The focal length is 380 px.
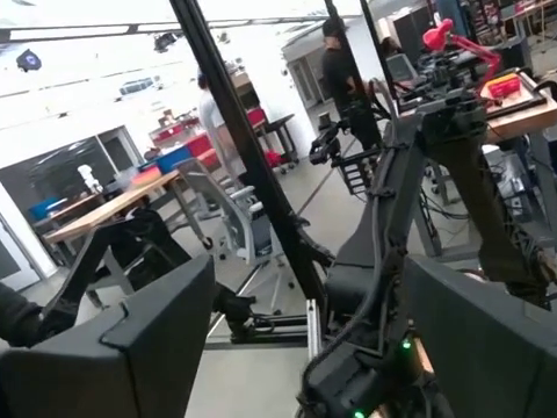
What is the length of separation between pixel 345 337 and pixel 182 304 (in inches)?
11.27

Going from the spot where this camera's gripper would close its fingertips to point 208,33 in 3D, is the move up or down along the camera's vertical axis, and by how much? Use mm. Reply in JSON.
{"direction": "up", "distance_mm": 309}

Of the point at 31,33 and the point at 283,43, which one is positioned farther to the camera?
the point at 283,43

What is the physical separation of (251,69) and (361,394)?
534.0 centimetres

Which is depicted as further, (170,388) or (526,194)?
(526,194)

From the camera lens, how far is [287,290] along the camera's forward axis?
271.9 cm

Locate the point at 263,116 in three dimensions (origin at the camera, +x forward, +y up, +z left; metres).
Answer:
(5.457, 1.336, 0.210)

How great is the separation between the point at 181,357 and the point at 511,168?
8.598 feet

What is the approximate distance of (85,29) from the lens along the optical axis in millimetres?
2920

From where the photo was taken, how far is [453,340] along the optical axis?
0.08 m

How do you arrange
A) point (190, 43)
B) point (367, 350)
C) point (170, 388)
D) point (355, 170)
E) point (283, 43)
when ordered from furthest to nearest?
point (283, 43) → point (355, 170) → point (190, 43) → point (367, 350) → point (170, 388)

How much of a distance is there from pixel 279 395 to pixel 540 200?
1886 mm

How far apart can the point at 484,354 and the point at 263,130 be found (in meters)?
5.55

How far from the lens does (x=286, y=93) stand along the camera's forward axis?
5390mm

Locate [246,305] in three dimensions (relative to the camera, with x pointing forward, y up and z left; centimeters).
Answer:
(90.1, -23.1, 7.6)

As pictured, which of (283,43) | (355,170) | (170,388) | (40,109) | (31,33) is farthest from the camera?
(283,43)

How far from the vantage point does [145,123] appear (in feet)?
16.42

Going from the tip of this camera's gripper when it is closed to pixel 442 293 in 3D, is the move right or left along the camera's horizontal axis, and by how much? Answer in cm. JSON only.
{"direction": "right", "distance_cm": 2.7}

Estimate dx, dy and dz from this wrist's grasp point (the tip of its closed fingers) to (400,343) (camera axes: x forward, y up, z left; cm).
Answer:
(23.2, -10.4, -10.0)

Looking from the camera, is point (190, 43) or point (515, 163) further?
point (515, 163)

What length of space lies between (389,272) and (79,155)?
5.01 meters

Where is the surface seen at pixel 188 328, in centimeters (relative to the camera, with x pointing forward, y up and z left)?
(8.3, -2.6, 2.0)

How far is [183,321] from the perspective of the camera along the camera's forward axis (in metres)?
0.08

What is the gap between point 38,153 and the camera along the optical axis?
437.5 cm

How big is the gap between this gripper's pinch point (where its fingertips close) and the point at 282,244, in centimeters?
61.7

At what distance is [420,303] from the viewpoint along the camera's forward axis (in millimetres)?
97

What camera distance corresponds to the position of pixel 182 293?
80 millimetres
